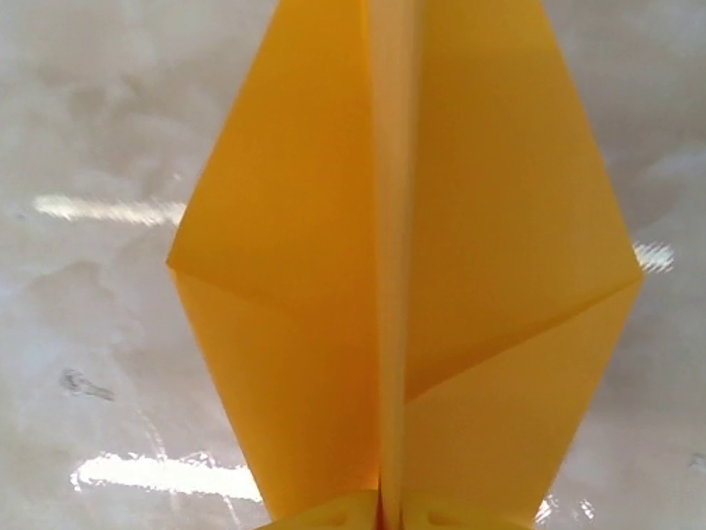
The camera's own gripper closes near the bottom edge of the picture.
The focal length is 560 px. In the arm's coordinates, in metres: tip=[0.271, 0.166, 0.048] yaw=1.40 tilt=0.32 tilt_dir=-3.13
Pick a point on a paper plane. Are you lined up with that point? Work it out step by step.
Paper plane: pixel (499, 245)
Where the gripper would land: (399, 428)
Gap right in the picture: about 0.017 m
Gap up in the picture: about 0.046 m
Picture right, in the arm's axes = (cos(yaw), sin(yaw)) = (cos(1.40), sin(1.40)) = (0.170, 0.985)
Picture up, in the arm's axes = (-sin(yaw), cos(yaw)) = (-0.985, 0.170)
Move = gap right * picture right + gap up * picture up = 0.017 * (0.170, 0.985) + 0.046 * (-0.985, 0.170) = (-0.042, 0.025) m
Goal = tip + move = (0.271, 0.166) + (-0.042, 0.025) = (0.229, 0.191) m
Distance to move = sqrt((-0.042)^2 + 0.025^2) = 0.049 m
Lined up (within 0.02 m)? 0.049 >= 0.02, so no
